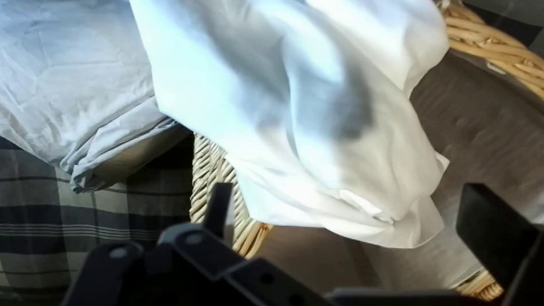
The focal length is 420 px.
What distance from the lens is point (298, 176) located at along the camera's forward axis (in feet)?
0.815

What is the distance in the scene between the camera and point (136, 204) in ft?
3.246

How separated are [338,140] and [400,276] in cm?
39.5

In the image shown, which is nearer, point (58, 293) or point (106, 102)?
point (106, 102)

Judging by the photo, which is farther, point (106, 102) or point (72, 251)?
point (72, 251)

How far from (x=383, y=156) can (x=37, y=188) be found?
0.912 meters

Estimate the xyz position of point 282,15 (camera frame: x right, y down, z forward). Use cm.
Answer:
(0.6, -8.5, 26.0)

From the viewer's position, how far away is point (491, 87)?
0.532m

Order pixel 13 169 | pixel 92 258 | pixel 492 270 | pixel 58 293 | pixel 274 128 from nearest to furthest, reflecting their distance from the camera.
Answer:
pixel 92 258
pixel 492 270
pixel 274 128
pixel 13 169
pixel 58 293

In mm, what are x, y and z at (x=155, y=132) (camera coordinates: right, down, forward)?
(-205, -37, 735)

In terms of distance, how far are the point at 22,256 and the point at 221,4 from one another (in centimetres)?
106.1

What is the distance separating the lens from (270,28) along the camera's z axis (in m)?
0.261

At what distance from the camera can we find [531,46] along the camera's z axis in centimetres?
77.8

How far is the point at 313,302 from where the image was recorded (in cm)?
8.4

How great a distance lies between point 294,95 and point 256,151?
3.9 cm

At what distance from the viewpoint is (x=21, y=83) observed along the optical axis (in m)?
0.653

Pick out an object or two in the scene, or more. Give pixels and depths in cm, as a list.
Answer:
- case (285,95): 23.9 cm
- basket (530,65): 29.9 cm

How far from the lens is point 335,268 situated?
23.34 inches
